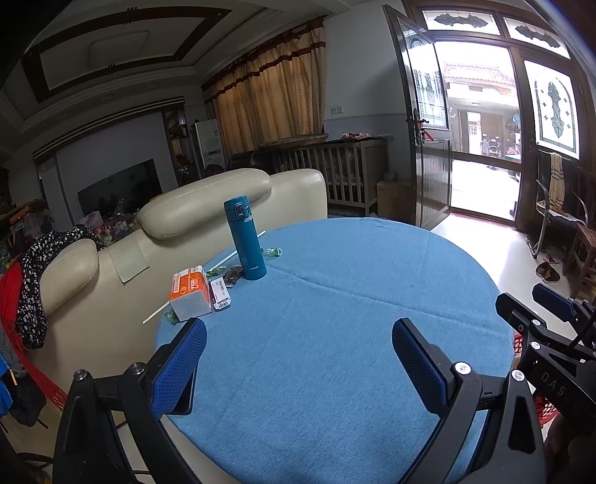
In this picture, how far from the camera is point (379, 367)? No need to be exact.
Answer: approx. 1 foot
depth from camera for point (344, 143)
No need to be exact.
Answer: approx. 7 feet
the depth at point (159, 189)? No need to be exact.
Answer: approx. 12 feet
